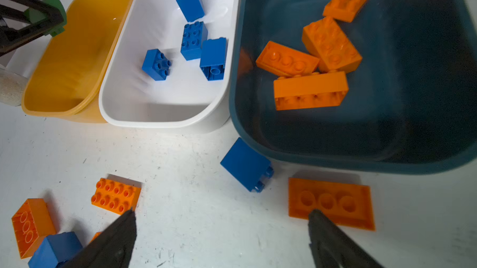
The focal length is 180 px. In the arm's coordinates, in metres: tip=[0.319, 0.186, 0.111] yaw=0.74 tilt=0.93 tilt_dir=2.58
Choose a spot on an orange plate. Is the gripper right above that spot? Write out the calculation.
Orange plate: at (335, 196)
Where the gripper would land: (254, 209)
Error right in the picture ~ 0.073 m
Error up in the picture ~ 0.010 m
Picture right, in the arm's axes = (cos(yaw), sin(yaw)) = (cos(0.74), sin(0.74)) = (0.738, 0.674)
Picture up, in the arm's axes = (-sin(yaw), cos(yaw)) = (-0.674, 0.738)
Move = error right * picture right + error up * picture up = 0.073 * (0.738, 0.674) + 0.010 * (-0.674, 0.738) = (0.047, 0.057) m
New position = tip + move = (0.319, 0.186) + (0.047, 0.057) = (0.366, 0.243) m
Distance to move = sqrt(0.047**2 + 0.057**2) = 0.074 m
Lined up (within 0.02 m)? 0.074 >= 0.02, so no
